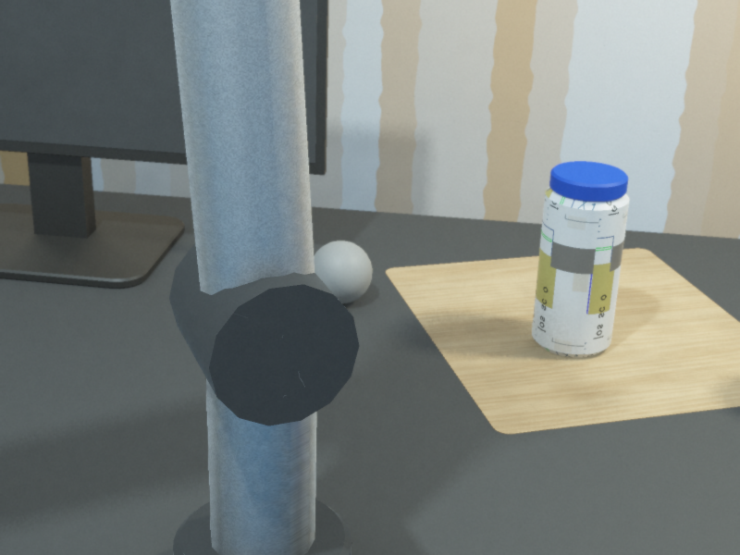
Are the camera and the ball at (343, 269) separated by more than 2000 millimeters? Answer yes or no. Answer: no
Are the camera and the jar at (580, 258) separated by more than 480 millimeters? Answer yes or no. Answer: yes
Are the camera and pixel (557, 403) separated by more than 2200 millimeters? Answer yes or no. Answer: no
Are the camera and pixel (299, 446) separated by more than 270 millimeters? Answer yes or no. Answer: yes
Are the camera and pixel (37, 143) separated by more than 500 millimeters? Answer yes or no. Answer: yes
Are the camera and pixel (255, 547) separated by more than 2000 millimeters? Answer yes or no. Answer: no
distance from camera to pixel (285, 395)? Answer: Approximately 589 millimeters.
